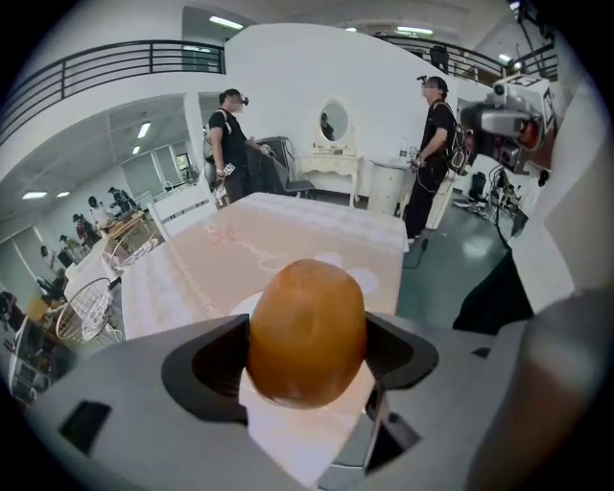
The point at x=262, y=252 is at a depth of 13 in.
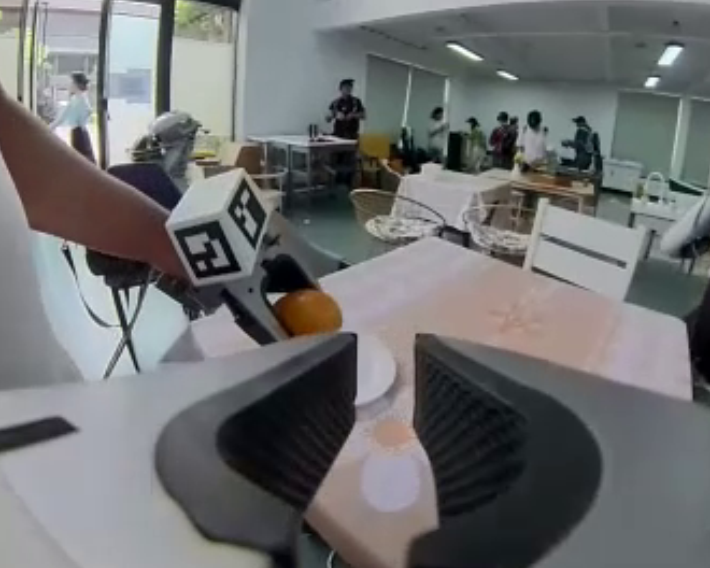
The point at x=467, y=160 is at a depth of 197 in.
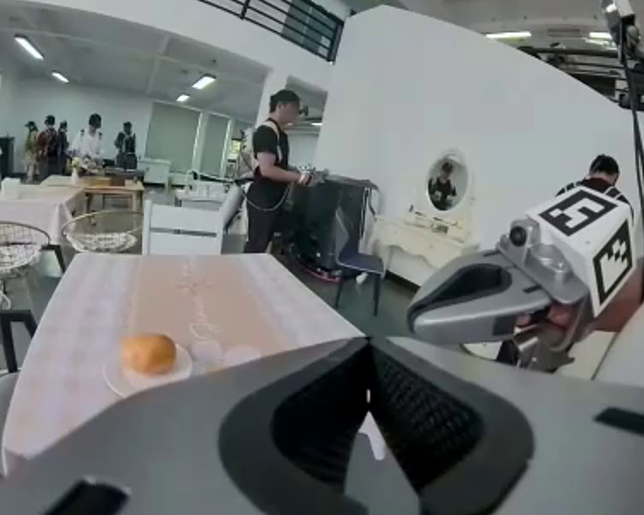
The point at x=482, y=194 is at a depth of 81 in.
